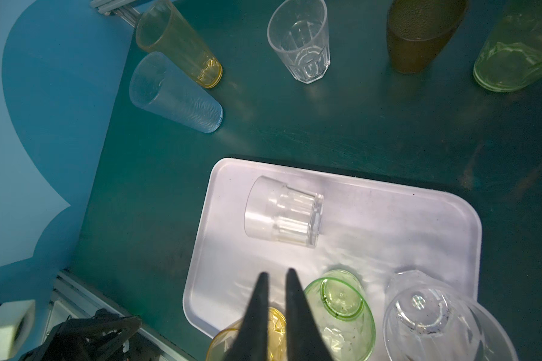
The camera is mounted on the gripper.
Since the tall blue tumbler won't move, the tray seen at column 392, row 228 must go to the left in the image to meet it.
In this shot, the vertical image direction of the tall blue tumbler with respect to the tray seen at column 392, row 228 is up.
